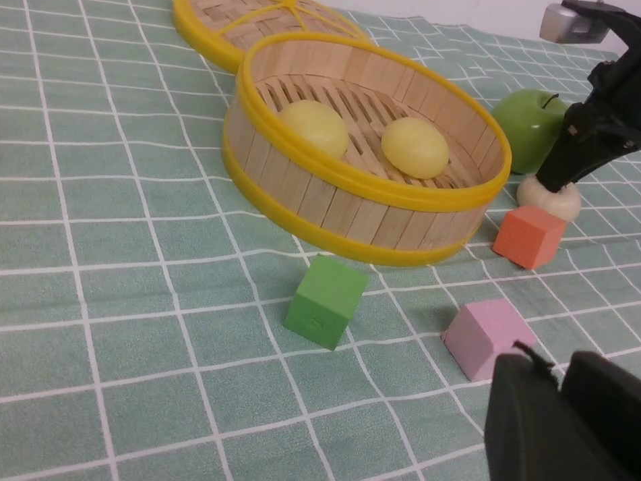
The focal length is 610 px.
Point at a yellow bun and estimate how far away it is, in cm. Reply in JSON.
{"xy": [413, 141], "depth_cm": 46.3}
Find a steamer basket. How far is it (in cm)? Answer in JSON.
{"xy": [386, 218], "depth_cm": 39.7}
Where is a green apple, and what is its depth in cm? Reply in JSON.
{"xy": [530, 110], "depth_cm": 54.1}
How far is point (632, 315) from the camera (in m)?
0.482
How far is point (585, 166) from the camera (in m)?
0.492
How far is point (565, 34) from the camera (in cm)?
45.8
